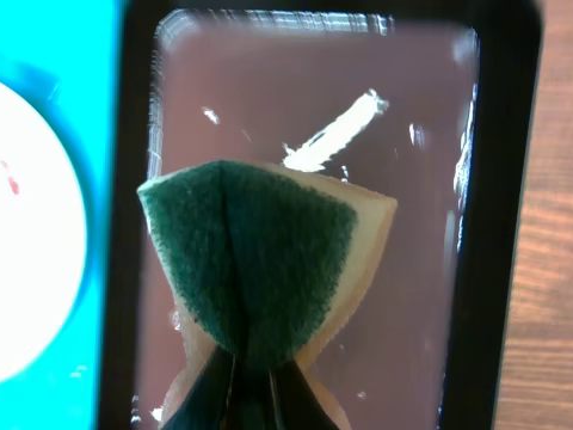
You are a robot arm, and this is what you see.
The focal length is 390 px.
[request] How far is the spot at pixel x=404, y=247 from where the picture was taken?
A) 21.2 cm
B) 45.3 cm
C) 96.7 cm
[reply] A
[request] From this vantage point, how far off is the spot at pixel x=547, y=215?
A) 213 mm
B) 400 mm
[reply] A
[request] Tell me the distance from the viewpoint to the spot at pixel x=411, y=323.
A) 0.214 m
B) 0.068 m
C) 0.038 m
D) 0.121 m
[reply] A
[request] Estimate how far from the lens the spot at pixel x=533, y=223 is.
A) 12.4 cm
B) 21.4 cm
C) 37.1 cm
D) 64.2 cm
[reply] B
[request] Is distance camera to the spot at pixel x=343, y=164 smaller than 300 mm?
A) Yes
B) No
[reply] A
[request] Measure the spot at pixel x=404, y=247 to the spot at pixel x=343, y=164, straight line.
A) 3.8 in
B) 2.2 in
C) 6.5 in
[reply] B
